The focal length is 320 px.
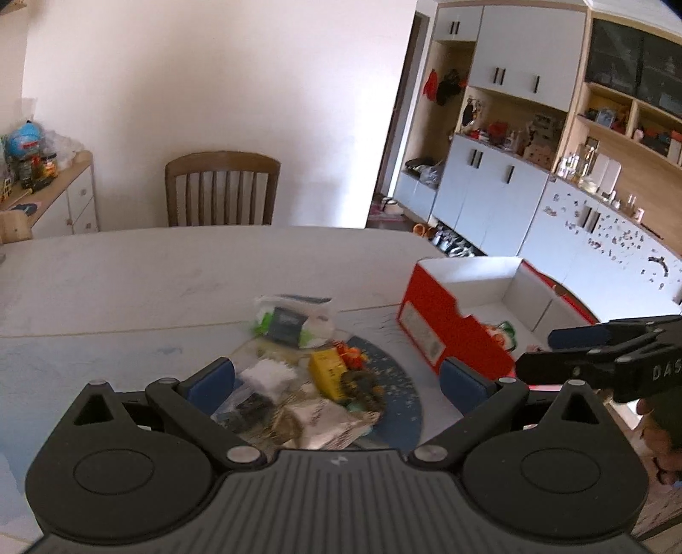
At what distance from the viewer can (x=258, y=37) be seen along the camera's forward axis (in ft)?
3.01

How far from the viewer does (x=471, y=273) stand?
1.696 ft

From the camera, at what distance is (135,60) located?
0.77 meters

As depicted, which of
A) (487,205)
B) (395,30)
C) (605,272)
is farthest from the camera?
(487,205)

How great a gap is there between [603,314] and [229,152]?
86.44 inches

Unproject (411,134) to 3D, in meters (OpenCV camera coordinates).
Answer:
(0.745, -1.525, 2.978)

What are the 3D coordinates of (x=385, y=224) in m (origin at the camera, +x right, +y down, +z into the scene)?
(0.430, -0.541, 2.909)

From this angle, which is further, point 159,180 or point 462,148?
point 462,148

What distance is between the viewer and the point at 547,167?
181.7 centimetres

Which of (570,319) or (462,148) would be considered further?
(462,148)

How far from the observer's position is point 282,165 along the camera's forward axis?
1.29 metres

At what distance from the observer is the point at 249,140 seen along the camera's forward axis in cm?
116.4

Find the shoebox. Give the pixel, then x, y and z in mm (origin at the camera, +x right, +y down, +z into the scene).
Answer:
[451,328], at (143, 58, 386)

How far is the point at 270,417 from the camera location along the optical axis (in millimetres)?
295

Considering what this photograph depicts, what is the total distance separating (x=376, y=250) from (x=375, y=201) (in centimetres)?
271.9

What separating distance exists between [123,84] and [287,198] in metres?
0.89

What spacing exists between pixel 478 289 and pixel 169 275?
0.55 metres

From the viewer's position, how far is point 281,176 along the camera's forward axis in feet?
4.31
